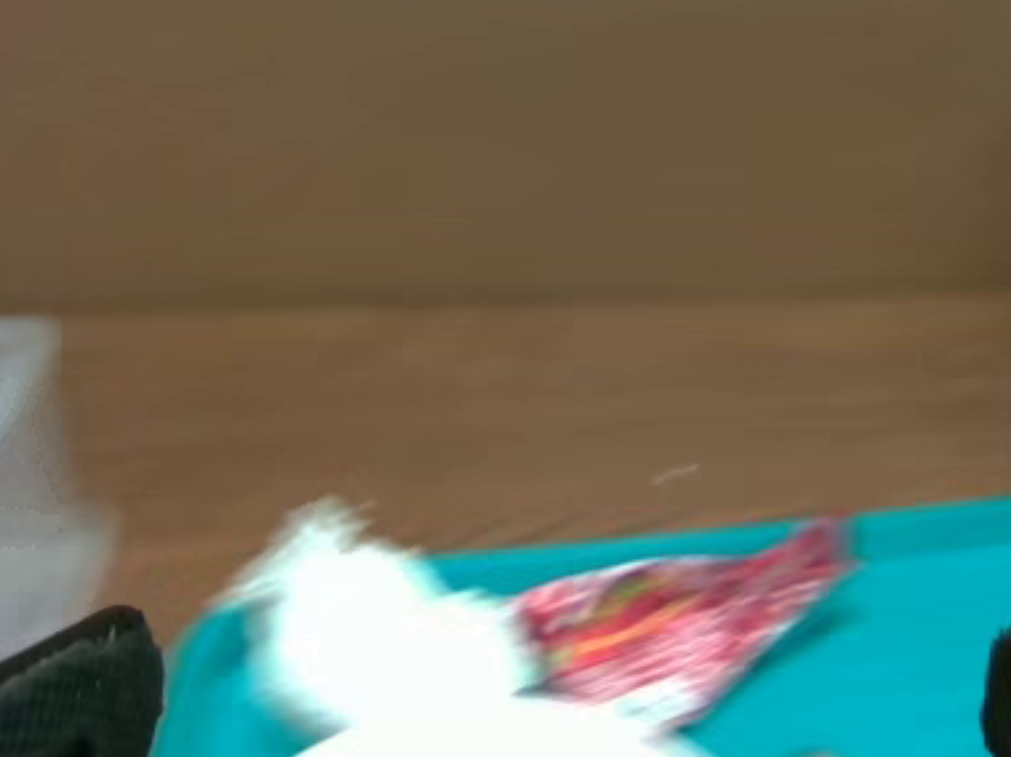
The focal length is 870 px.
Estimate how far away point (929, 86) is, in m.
0.59
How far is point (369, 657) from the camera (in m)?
0.29
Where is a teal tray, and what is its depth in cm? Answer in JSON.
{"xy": [860, 691], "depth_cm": 31.8}
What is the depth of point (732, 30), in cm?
56.3
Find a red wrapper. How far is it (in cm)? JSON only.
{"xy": [654, 627], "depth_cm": 32.3}
